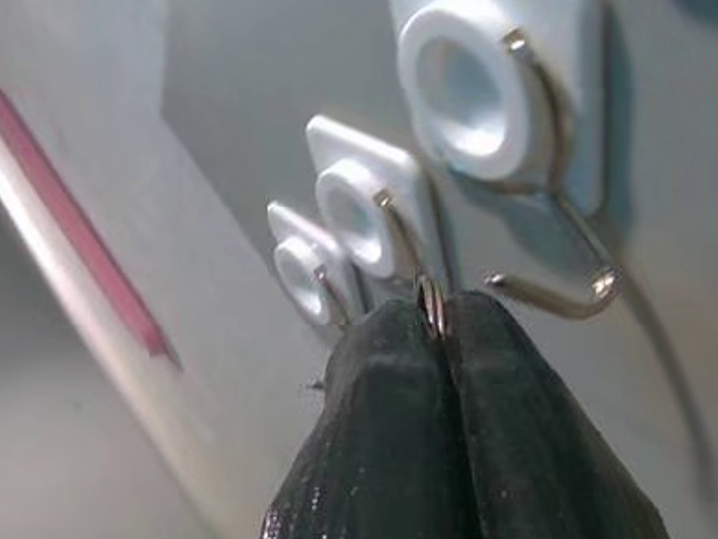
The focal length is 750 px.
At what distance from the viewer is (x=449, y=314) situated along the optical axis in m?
0.095

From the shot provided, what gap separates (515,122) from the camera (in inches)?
4.16

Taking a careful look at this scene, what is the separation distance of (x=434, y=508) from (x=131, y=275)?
55.6 centimetres

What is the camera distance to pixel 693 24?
85 mm

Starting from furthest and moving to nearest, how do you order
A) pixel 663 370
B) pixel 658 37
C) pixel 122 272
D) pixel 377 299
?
pixel 122 272, pixel 377 299, pixel 663 370, pixel 658 37

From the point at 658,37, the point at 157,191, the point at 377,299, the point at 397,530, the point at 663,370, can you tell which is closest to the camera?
the point at 397,530

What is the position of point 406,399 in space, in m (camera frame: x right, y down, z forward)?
(0.004, 0.012, 0.069)

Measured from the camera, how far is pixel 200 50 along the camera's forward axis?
0.217 metres

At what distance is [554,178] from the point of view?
11.2cm

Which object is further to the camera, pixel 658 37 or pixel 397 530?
pixel 658 37

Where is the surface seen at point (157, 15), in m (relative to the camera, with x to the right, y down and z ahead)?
(-0.062, -0.078, 0.232)

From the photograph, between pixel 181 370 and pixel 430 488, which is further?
pixel 181 370

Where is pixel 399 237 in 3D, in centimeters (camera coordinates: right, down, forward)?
(0.9, -0.7, 15.8)

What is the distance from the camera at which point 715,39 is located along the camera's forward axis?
83 mm

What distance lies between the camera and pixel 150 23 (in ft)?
0.786

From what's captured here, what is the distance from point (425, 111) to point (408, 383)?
6.4cm

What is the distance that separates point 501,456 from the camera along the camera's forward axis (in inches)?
2.54

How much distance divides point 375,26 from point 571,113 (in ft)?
0.159

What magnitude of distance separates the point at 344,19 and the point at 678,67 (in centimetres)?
7.3

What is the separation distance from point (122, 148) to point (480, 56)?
0.288m

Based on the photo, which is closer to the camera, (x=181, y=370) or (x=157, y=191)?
(x=157, y=191)

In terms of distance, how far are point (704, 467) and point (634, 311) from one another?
1.25 inches

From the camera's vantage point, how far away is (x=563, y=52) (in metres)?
0.098
